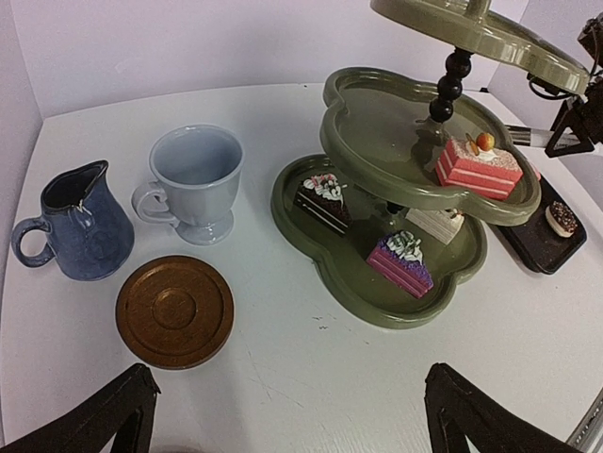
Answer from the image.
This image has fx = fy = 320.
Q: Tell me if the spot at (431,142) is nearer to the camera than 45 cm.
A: yes
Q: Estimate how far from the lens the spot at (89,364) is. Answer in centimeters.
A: 22.4 cm
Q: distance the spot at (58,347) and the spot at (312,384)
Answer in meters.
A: 0.234 m
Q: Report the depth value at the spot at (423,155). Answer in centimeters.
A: 25.6 cm
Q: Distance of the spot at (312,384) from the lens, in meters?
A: 0.250 m
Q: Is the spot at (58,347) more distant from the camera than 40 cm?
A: no
